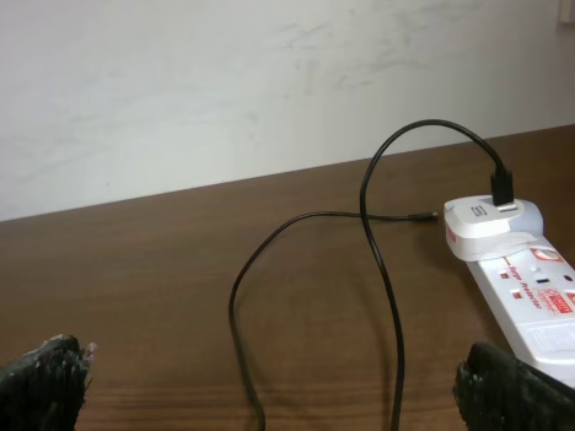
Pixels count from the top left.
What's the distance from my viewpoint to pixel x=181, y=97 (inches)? Looks like 23in.
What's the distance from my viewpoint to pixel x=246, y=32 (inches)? Looks like 21in.
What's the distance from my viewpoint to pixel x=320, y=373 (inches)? Looks like 12in.
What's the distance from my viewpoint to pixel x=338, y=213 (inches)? Looks like 19in.
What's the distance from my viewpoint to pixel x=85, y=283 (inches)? Looks like 18in.
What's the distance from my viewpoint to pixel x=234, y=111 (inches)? Looks like 23in.
